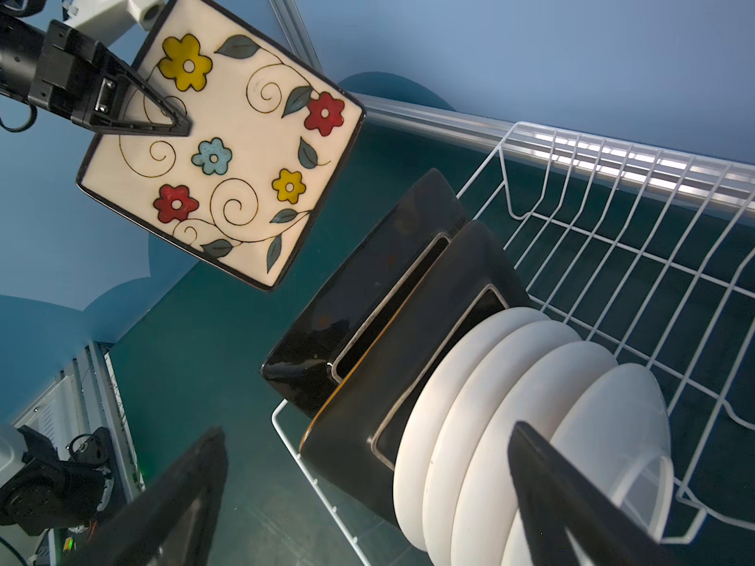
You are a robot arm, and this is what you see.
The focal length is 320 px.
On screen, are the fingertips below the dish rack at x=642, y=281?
Yes

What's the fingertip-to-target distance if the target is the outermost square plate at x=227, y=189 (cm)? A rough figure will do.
About 28 centimeters

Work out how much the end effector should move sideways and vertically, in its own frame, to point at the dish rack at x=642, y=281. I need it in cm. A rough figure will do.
Right 32 centimeters, then down 9 centimeters

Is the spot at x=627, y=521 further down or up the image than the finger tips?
Down

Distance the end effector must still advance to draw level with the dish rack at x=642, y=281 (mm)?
About 252 millimeters

